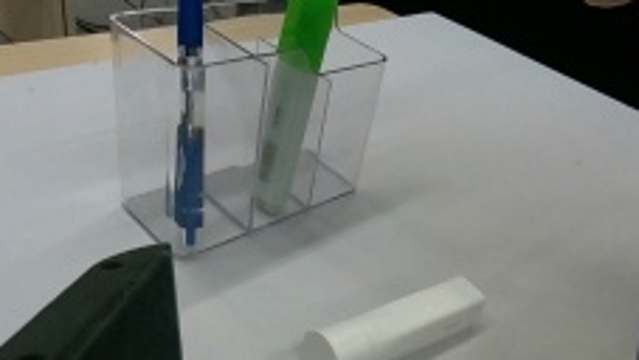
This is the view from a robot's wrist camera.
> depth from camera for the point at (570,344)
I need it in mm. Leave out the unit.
289
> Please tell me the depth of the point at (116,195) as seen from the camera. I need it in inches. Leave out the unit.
13.3
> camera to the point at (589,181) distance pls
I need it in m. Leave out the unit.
0.434
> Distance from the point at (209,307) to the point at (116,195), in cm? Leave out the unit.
9.9
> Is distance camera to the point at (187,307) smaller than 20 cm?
Nope.
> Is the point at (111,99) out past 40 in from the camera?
Nope.
